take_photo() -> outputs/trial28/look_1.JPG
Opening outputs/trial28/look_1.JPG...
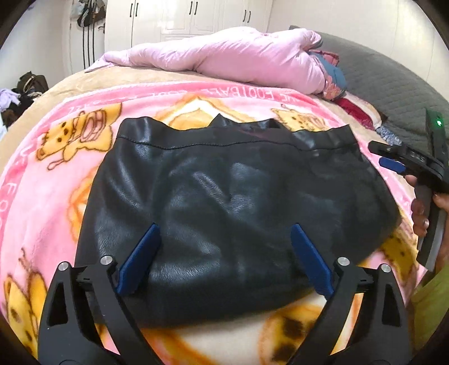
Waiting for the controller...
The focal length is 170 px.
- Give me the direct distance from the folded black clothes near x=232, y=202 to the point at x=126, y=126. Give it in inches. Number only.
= 6.4
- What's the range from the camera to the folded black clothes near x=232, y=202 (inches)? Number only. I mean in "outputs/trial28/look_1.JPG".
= 5.9
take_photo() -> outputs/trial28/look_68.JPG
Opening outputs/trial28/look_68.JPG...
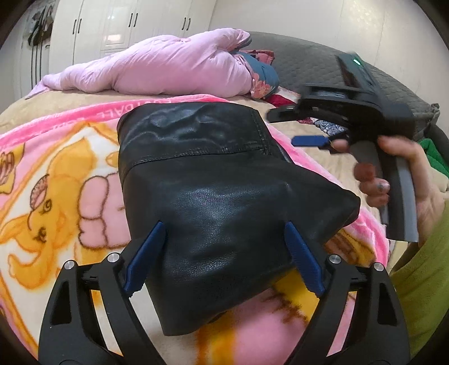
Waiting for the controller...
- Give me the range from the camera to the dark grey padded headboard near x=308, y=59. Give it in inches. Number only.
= 37.4
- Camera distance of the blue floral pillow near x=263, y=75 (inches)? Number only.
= 33.1
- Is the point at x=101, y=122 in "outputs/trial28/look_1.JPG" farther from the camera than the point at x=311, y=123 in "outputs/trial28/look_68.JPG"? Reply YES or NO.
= NO
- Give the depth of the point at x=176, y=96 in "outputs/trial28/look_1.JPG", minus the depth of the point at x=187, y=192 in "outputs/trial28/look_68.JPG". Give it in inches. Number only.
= 10.6
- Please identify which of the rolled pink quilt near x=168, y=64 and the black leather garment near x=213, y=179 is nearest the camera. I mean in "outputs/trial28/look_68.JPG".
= black leather garment
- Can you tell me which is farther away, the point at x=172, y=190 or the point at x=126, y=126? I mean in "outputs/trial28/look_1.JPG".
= point at x=126, y=126
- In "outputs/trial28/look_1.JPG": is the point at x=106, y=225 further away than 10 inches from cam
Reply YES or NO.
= NO
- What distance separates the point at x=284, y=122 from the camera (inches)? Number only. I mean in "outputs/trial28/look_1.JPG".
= 16.3
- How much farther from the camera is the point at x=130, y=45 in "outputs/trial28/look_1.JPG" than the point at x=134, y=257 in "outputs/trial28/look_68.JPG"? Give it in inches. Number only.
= 57.0
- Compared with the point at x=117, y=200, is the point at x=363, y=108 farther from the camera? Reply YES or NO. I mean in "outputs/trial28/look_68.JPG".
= NO
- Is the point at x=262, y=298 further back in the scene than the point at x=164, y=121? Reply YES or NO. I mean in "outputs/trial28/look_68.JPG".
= NO
